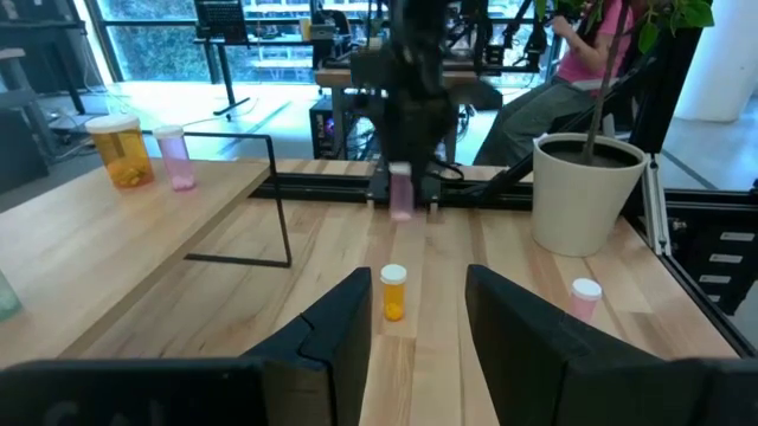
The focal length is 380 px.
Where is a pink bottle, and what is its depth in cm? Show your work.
Position in the image: (169, 134)
Endpoints: (166, 125), (183, 189)
Apparent size = sqrt((183 - 166)**2 + (189 - 125)**2) = 66 px
True size ~ 6.3 cm
Depth = focal length * true size / apparent size = 380 * 6.3 / 66 = 36.3 cm
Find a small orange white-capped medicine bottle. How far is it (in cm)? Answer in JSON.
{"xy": [393, 271], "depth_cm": 40.5}
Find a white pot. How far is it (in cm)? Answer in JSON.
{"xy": [583, 193], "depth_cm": 47.3}
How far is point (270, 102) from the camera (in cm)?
410.8
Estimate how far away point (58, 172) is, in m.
2.873
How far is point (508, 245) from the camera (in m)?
0.552
